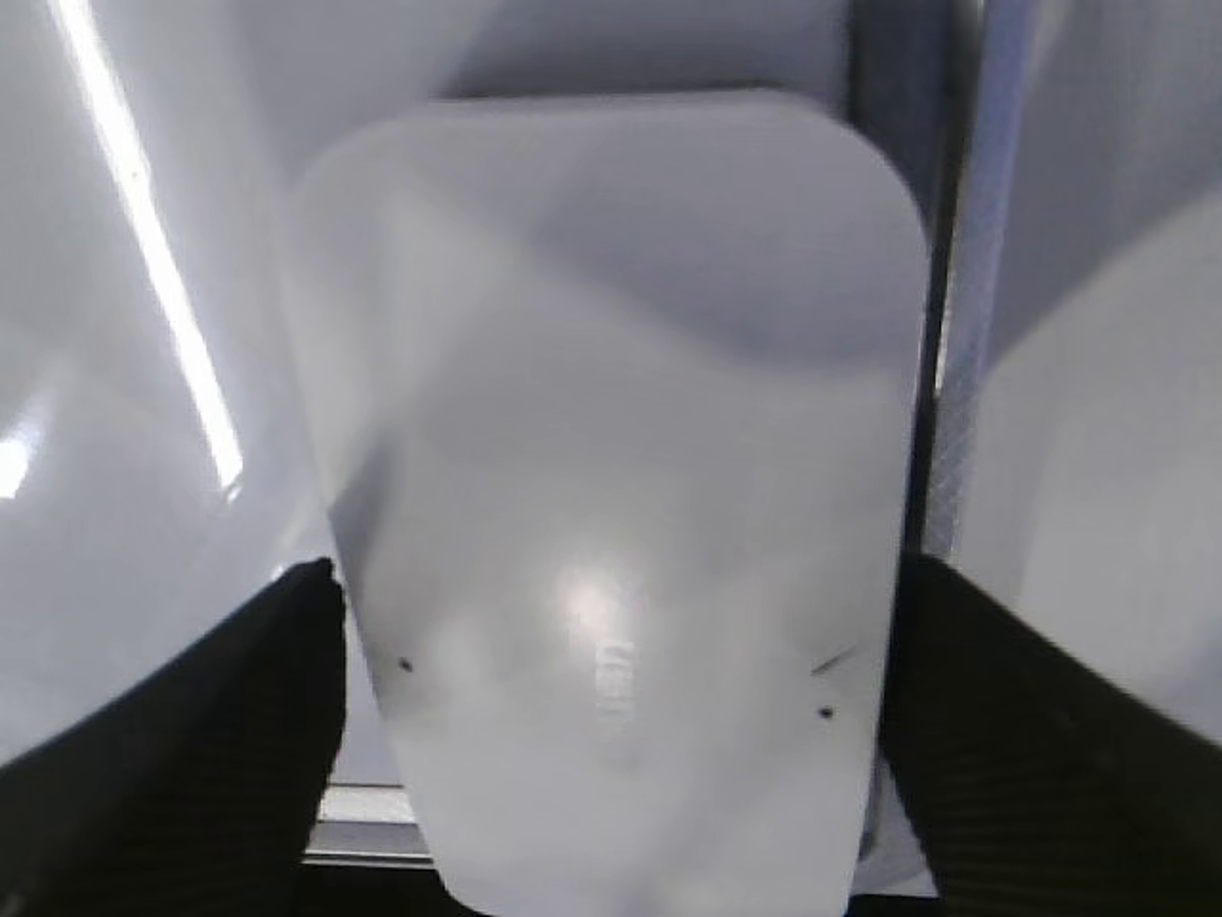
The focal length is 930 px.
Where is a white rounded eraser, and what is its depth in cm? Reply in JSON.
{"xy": [611, 384], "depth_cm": 9.9}
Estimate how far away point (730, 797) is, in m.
0.126
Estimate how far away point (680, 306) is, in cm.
9.5
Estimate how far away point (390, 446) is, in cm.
10.5
